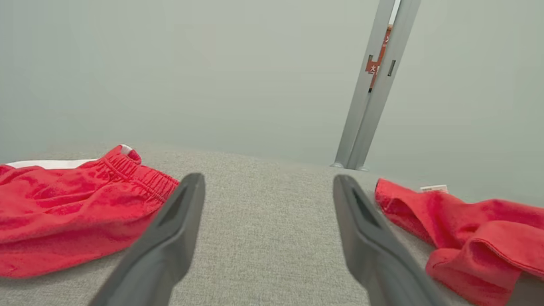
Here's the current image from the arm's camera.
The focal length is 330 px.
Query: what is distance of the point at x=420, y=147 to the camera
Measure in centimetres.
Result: 79.9
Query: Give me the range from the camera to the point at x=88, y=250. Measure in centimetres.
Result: 23.4
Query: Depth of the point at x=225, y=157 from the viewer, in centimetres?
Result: 45.5
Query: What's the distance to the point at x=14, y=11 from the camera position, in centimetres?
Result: 65.6
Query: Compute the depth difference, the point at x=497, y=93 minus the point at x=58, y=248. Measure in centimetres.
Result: 52.3
